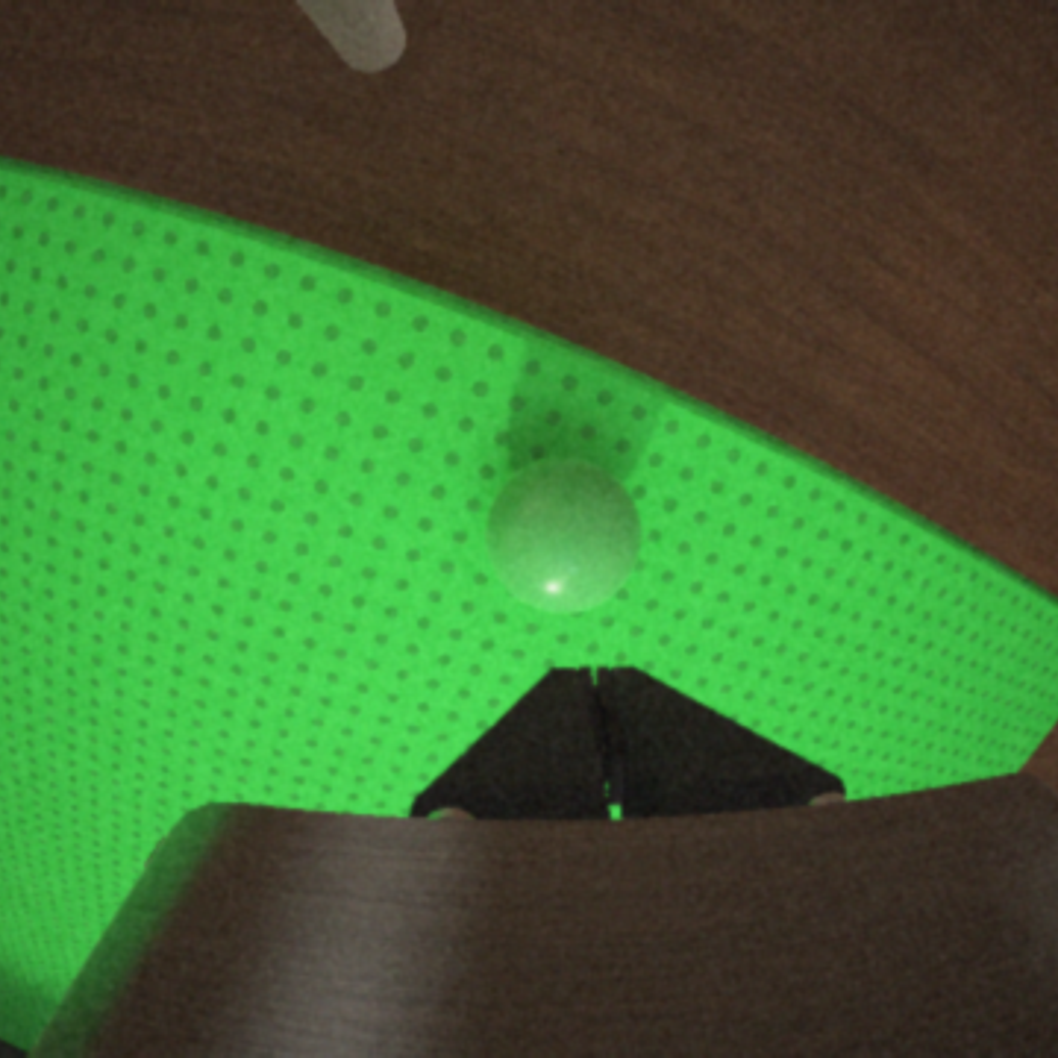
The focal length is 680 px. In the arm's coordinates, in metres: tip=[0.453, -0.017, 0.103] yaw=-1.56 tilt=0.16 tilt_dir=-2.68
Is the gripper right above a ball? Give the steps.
Ball: pixel (562, 533)
Where the gripper would land: (557, 540)
Offset right in the picture ≈ 0.002 m
Offset up in the picture ≈ 0.001 m
Picture right, in the arm's axes = (cos(yaw), sin(yaw)) = (cos(-1.56), sin(-1.56)) = (0.011, -1.000)
Picture up, in the arm's axes = (-sin(yaw), cos(yaw)) = (1.000, 0.011)
Move = offset right · picture right + offset up · picture up = 0.002 · (0.011, -1.000) + 0.001 · (1.000, 0.011) = (0.001, -0.002) m
New position = tip + move = (0.453, -0.017) + (0.001, -0.002) = (0.454, -0.019) m
Length of the move = √(0.001² + (-0.002)²) = 0.002 m
Lined up (within 0.02 m)? 0.002 < 0.02, so yes
